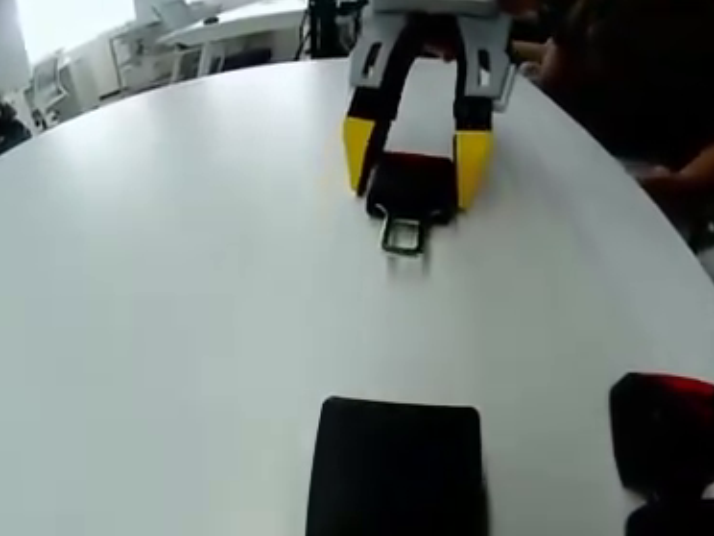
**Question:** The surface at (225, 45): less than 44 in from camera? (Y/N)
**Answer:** N

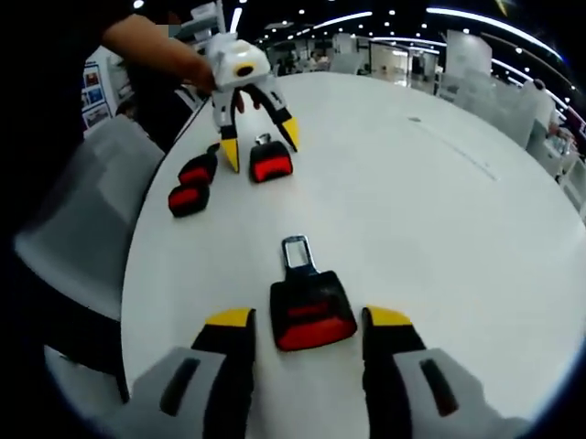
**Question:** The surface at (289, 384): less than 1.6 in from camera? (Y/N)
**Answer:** N

